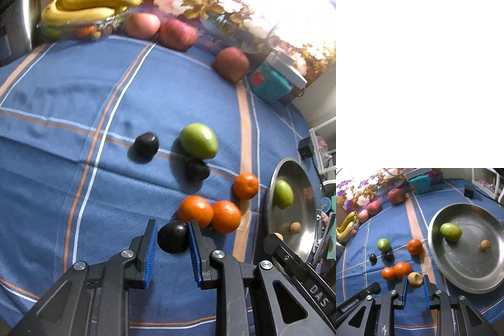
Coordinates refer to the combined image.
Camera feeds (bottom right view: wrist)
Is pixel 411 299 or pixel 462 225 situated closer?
pixel 411 299

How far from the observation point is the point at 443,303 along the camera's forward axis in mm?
61

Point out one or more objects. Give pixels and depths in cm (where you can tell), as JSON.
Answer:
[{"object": "brown kiwi-like fruit", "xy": [415, 280], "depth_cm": 11.3}, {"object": "teal box", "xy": [420, 183]}, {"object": "steel plate", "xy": [503, 266]}, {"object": "black adapter", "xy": [468, 192]}, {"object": "small brown fruit", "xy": [485, 245]}, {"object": "green fruit", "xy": [383, 244], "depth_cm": 18.3}]

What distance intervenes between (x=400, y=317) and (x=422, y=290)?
0.319ft

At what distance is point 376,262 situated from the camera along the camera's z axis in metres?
0.216

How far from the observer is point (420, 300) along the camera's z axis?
5.96 inches

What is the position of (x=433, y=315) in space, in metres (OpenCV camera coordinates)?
(0.032, 0.139, 0.130)

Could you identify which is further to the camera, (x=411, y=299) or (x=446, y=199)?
(x=446, y=199)

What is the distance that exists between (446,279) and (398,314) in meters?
0.147

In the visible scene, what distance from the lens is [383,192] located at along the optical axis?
0.288 m

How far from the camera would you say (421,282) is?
11.4 centimetres

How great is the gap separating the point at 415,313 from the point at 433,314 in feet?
0.140

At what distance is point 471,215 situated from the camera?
0.601 ft

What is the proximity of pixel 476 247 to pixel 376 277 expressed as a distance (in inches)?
11.23

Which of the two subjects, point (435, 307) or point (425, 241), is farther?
point (425, 241)

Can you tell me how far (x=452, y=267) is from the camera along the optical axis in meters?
0.158

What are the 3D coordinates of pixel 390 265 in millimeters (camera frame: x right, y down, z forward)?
(-80, 35, 200)

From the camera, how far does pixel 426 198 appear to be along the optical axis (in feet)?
0.844
